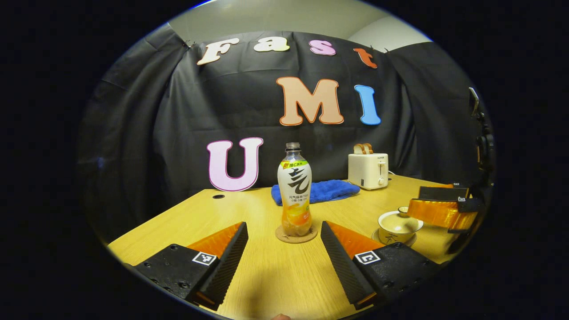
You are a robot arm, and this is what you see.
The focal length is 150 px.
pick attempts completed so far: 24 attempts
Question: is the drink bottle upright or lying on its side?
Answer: upright

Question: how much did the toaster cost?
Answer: i can't tell the toaster's price from a photo.

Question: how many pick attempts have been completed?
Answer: 24 pick attempts have been completed so far.

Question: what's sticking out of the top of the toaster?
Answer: slices of bread are sticking out of the top of the toaster.

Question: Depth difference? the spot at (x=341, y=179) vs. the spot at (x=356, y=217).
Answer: It's 434 millimetres deeper.

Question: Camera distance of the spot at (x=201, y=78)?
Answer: The spot at (x=201, y=78) sits about 573 millimetres away.

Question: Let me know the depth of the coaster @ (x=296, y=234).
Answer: Looks like 244 millimetres.

